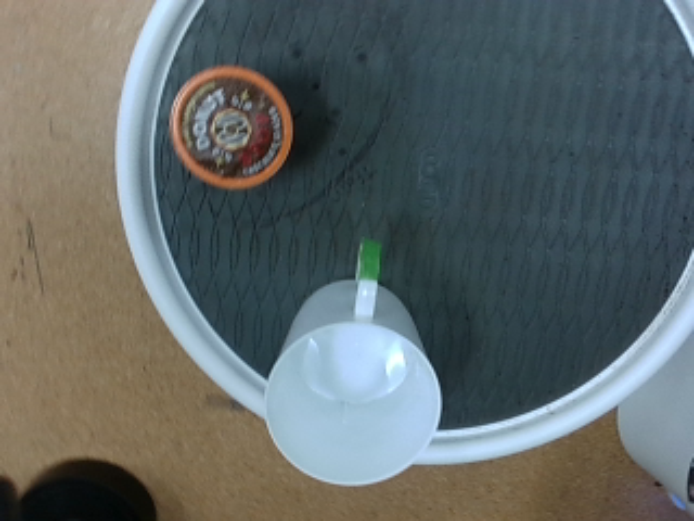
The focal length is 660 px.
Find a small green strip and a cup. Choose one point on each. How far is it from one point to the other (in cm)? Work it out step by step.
Small green strip: at (369, 250), depth ≈ 27.2 cm
Cup: at (352, 396), depth ≈ 34.2 cm
Offset in the image plane ≈ 7.5 cm
Depth offset = 34.2 - 27.2 = 7.0 cm
Total distance = √(offset in the image plane² + depth offset²) = √(7.5² + 7.0²) = 10.3 cm
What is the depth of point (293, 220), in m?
0.335
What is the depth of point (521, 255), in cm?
33.8
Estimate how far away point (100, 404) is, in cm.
56.0
